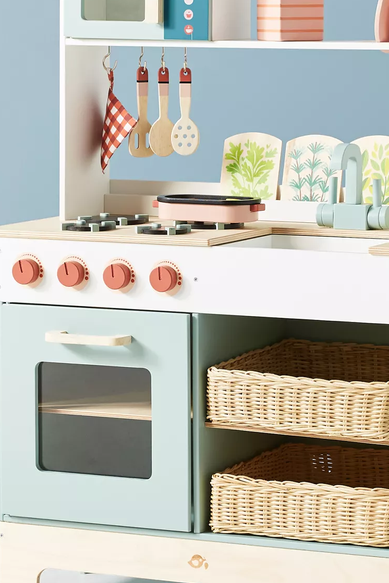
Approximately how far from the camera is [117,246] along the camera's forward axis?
17.7 feet

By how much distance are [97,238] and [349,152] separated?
24.5 inches

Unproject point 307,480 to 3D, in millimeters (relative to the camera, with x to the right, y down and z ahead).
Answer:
(282, 473, 6160)

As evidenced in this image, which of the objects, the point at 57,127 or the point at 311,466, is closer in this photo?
the point at 311,466

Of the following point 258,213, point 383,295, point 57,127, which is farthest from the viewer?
point 57,127

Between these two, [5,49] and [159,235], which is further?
[5,49]

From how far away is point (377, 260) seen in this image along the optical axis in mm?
4989

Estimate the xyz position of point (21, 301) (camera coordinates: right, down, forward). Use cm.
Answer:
(-39, 2, 557)

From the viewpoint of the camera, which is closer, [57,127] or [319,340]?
[319,340]

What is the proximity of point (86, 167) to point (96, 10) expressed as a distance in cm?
39

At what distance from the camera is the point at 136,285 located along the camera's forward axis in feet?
17.6

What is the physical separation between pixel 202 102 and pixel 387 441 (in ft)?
11.8

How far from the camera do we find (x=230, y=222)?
5.70 metres

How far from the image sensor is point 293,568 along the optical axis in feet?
17.1

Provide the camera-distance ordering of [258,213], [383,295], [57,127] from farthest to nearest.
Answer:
[57,127] → [258,213] → [383,295]

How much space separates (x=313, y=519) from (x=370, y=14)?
11.1 ft

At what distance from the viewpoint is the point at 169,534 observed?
17.6 feet

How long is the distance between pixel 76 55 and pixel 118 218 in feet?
1.33

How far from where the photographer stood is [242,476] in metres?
5.31

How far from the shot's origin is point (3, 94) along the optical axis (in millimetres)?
8598

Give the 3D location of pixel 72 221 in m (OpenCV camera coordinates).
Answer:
(-0.29, -0.17, 5.90)

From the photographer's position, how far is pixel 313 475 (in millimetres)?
6147

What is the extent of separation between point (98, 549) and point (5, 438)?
0.34 metres
